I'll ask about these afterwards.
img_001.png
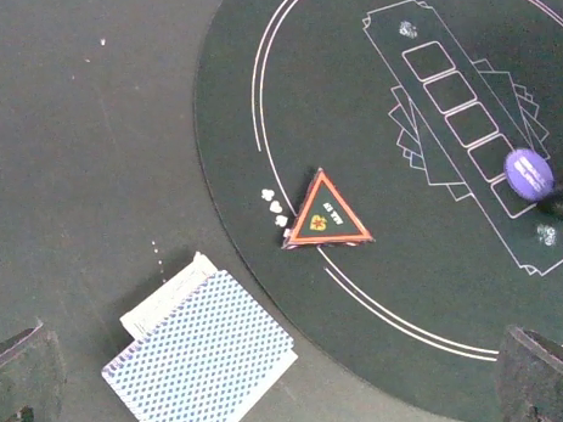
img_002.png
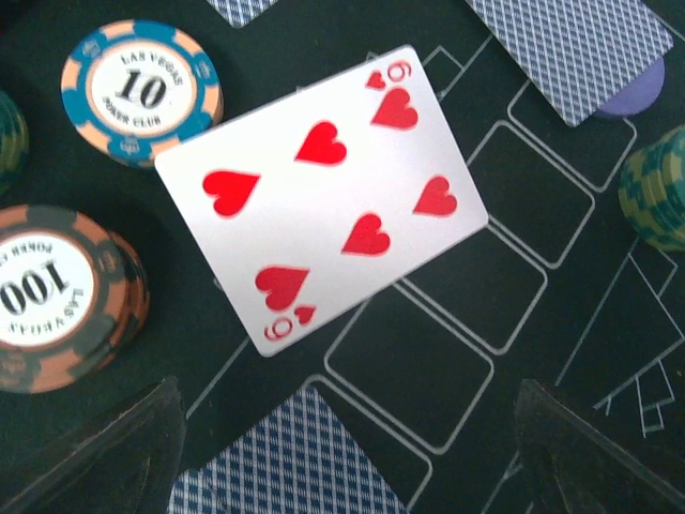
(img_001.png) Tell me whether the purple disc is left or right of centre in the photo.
Right
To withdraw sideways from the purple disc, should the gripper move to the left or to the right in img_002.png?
Left
